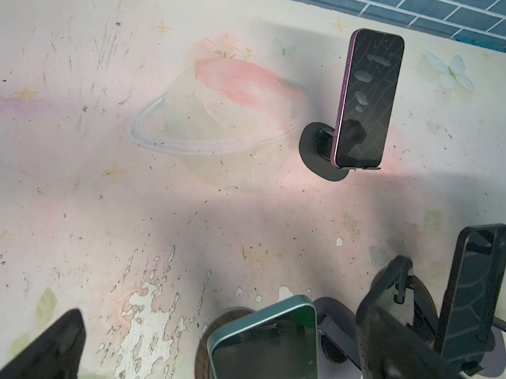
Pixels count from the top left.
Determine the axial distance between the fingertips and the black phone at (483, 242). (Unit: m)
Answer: Approximately 0.139 m
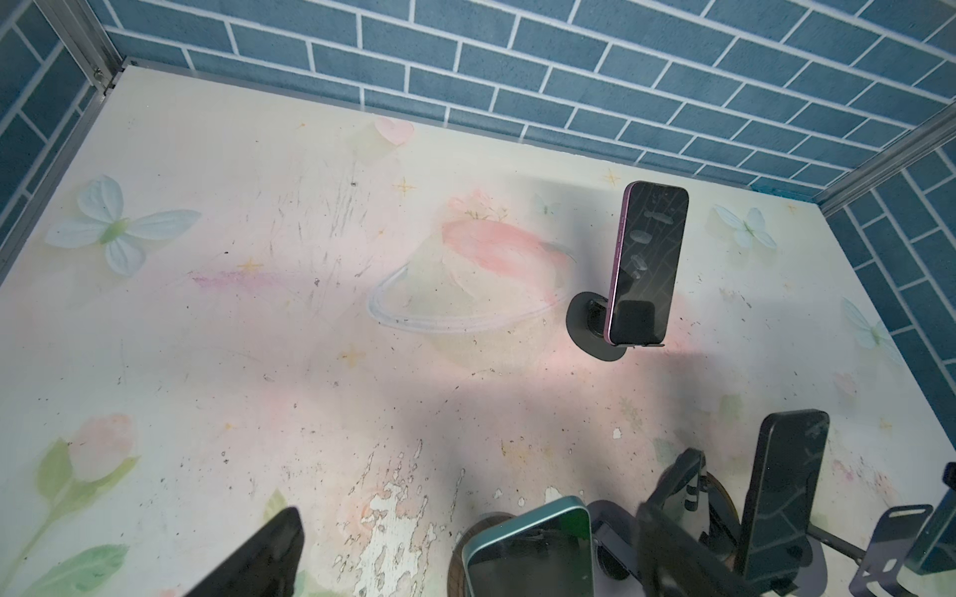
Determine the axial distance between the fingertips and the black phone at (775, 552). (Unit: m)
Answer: Approximately 0.104 m
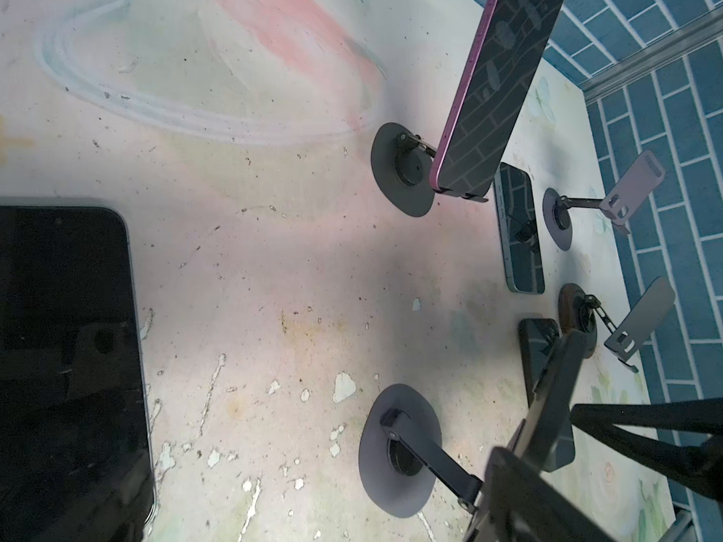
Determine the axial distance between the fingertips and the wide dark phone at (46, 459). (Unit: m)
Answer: Approximately 0.036 m
